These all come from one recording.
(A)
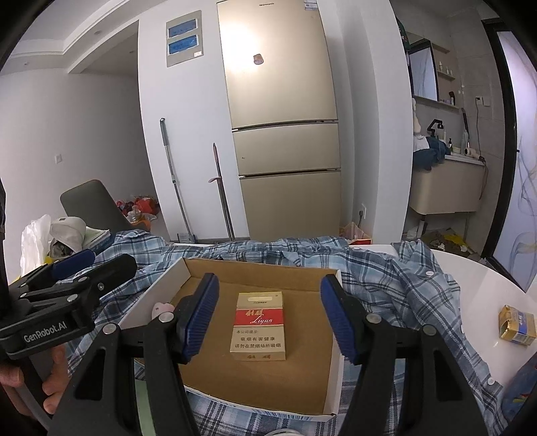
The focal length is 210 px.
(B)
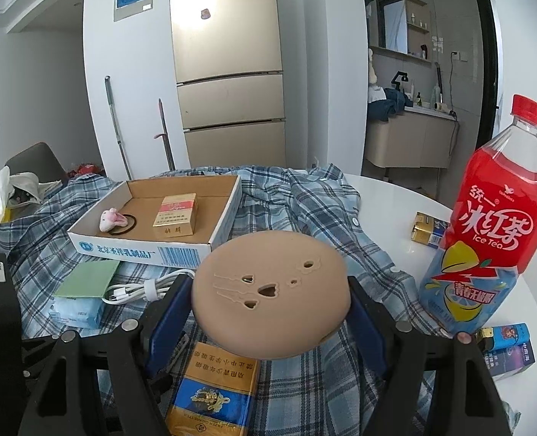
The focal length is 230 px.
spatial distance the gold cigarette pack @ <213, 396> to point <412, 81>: 216.9 centimetres.
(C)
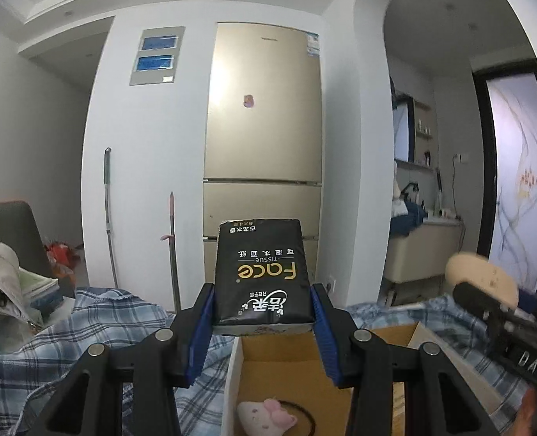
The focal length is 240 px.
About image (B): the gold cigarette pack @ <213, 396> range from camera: 12.4 centimetres.
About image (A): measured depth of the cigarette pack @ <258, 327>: 20.4 centimetres.
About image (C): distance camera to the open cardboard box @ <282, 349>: 24.4 centimetres.
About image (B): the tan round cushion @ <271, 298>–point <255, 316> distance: 1.2 centimetres.
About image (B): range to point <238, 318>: 8.7 centimetres.
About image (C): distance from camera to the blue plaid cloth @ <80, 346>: 17.6 centimetres.
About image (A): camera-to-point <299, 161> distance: 98.4 centimetres.
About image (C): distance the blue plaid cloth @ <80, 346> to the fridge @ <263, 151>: 94.7 centimetres.
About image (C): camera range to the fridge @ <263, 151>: 100.0 centimetres.
